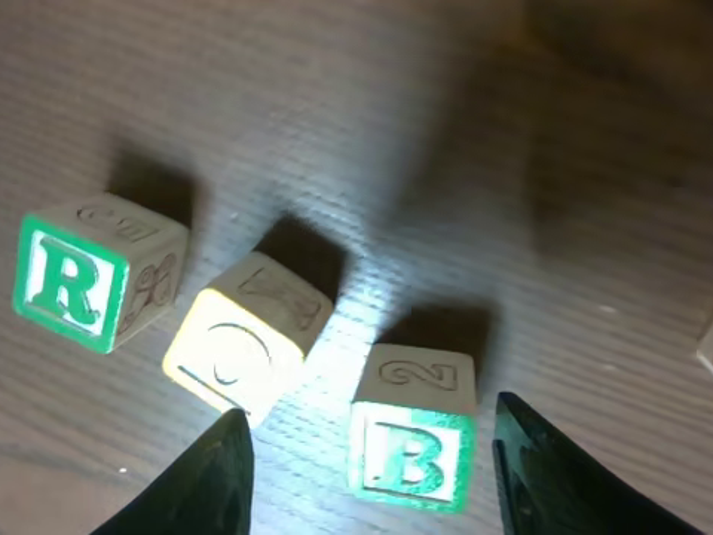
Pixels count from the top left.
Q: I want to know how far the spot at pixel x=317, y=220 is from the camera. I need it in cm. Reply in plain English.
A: The range from the camera to the spot at pixel x=317, y=220 is 13.5 cm.
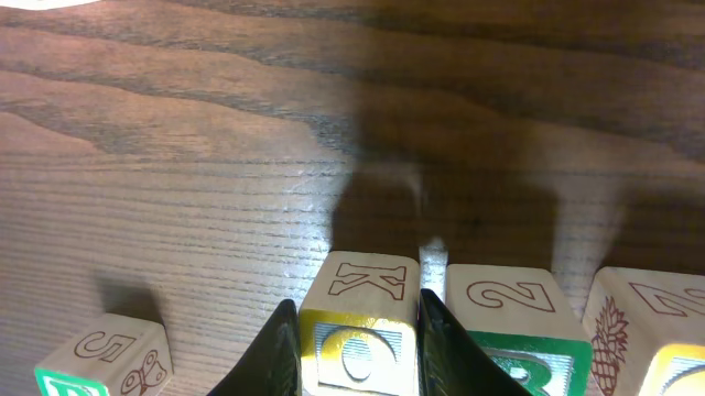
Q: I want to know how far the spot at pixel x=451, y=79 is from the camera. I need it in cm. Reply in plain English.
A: The range from the camera to the spot at pixel x=451, y=79 is 9.3 cm.
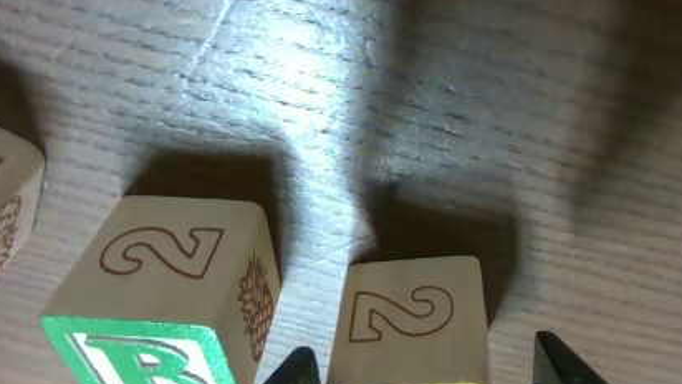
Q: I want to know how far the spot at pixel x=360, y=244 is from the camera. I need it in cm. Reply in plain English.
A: The range from the camera to the spot at pixel x=360, y=244 is 11.5 cm.
